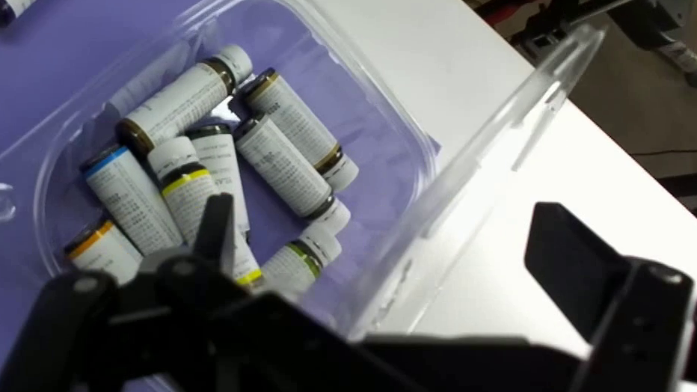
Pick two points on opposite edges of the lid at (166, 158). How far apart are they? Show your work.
Actual span ≈ 2.2 cm
Endpoints: (150, 166), (193, 146)
Span in pixels = √((193 - 150)² + (166 - 146)²) = 47 px
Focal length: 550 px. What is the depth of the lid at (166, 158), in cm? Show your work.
Distance = focal length × actual span / span in pixels = 550 × 2.2 / 47 = 25.7 cm
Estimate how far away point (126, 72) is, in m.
0.28
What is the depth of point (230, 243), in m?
0.14
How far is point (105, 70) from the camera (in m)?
0.28
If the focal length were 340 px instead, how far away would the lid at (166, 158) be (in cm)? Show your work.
Distance = focal length × actual span / span in pixels = 340 × 2.2 / 47 = 15.9 cm
